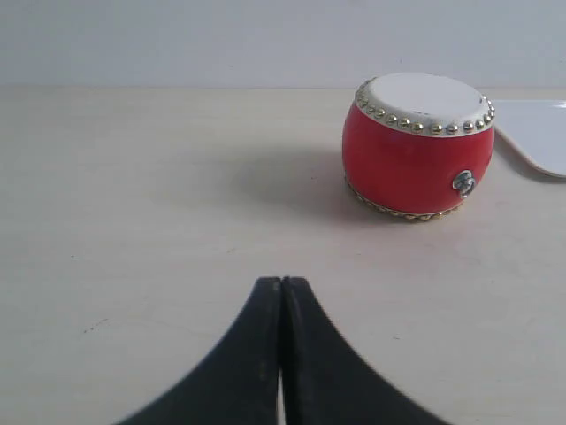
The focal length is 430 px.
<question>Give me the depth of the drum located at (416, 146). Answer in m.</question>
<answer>The drum located at (416, 146) lies at roughly 0.356 metres from the camera.</answer>
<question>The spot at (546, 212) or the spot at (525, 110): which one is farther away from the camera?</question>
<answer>Between the spot at (525, 110) and the spot at (546, 212), the one that lies farther from the camera is the spot at (525, 110).</answer>
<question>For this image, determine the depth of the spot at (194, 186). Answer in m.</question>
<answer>Seen from the camera, the spot at (194, 186) lies at a depth of 0.450 metres.</answer>
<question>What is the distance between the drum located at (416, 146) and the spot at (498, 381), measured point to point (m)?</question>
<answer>Taking depth into account, the drum located at (416, 146) and the spot at (498, 381) are 0.177 metres apart.</answer>
